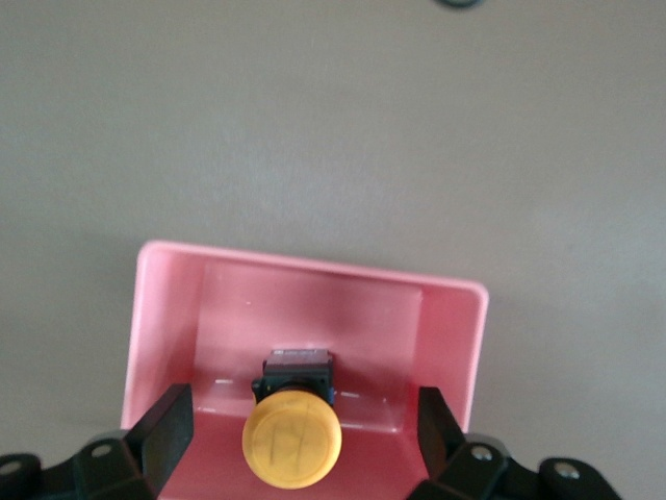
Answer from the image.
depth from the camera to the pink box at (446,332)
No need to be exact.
~21 centimetres.
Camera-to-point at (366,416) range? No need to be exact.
~24 centimetres.
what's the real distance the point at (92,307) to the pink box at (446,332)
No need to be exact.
~20 centimetres.
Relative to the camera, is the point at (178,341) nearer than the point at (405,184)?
Yes.
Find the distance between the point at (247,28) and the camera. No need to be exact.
~23 centimetres.
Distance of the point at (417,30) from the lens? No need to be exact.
~23 centimetres.
